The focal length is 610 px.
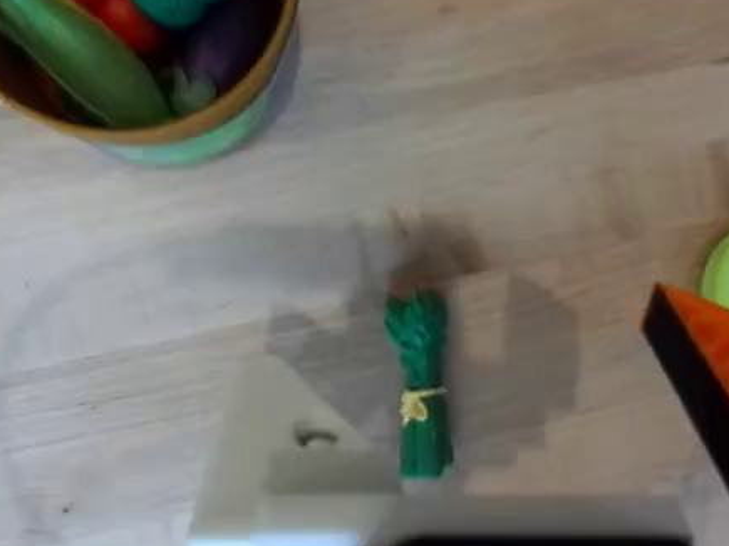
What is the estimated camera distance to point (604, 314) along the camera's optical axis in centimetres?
35.1

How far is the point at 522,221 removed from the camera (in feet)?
1.143

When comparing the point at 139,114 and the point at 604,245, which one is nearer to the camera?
the point at 139,114

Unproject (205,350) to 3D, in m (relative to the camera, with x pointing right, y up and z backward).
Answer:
(-0.086, -0.042, -0.332)

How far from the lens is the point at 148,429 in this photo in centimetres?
32.8

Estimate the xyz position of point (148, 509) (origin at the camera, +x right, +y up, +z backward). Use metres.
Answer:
(-0.115, -0.127, -0.327)

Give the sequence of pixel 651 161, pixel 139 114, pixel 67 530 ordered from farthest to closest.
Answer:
1. pixel 651 161
2. pixel 67 530
3. pixel 139 114

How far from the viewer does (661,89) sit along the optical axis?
1.169 ft

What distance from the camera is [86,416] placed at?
0.326 meters

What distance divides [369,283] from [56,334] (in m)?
0.168

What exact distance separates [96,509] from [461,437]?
0.658ft

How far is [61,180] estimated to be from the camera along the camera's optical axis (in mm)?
327

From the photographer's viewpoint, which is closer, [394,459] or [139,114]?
[139,114]

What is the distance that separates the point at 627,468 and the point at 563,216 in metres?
0.151

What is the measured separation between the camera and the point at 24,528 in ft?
1.054

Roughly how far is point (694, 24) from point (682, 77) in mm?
33

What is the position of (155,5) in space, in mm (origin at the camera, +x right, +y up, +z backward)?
(-87, 111, -258)

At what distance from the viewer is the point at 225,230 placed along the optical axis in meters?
0.334

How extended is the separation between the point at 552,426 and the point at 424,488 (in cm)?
8.1

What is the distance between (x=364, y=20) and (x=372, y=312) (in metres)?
0.162

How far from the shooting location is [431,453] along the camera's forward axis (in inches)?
12.50

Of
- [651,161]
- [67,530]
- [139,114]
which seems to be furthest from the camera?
[651,161]
